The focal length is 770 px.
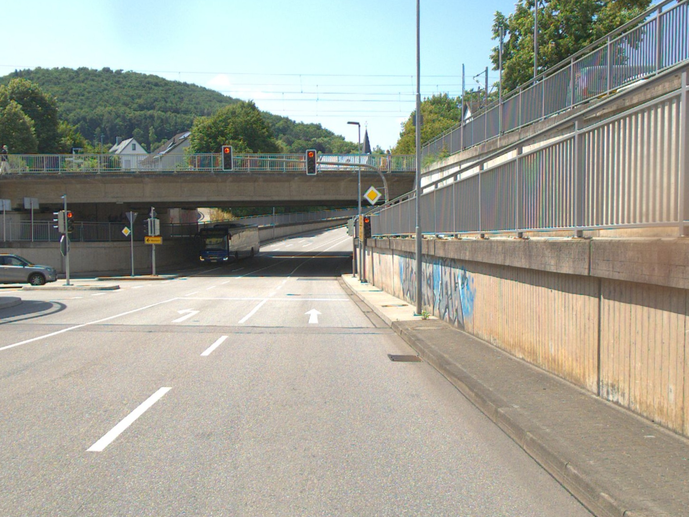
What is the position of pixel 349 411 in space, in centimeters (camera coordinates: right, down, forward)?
(5, 148, 780)

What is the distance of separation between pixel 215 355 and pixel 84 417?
15.9ft

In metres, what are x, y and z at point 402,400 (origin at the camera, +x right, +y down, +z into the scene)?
(0.62, 1.47, 8.34)

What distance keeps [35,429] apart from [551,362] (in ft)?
19.1

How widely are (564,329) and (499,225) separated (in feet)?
11.7

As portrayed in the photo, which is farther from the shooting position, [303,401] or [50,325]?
[50,325]

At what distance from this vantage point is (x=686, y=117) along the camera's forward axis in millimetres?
6081

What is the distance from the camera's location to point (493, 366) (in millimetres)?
9966

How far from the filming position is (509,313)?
1134 cm

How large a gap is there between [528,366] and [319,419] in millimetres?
3597

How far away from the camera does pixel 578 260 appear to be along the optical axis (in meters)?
7.96

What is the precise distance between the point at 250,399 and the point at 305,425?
1.51m

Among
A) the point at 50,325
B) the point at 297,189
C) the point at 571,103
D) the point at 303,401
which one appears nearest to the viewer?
the point at 303,401

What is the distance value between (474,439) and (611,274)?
200 cm

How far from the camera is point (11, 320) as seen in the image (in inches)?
724

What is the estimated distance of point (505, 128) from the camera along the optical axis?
85.2ft

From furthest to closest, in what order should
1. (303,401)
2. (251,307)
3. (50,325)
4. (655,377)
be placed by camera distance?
(251,307) → (50,325) → (303,401) → (655,377)

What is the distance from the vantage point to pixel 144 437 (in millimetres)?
6615

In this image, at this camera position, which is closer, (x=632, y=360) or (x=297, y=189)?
(x=632, y=360)

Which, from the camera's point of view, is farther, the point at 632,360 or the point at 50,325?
the point at 50,325

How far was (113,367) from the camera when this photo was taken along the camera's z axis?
10753 millimetres

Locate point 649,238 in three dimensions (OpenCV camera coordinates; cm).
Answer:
(295, -19, 749)

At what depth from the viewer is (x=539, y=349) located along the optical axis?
32.3 ft
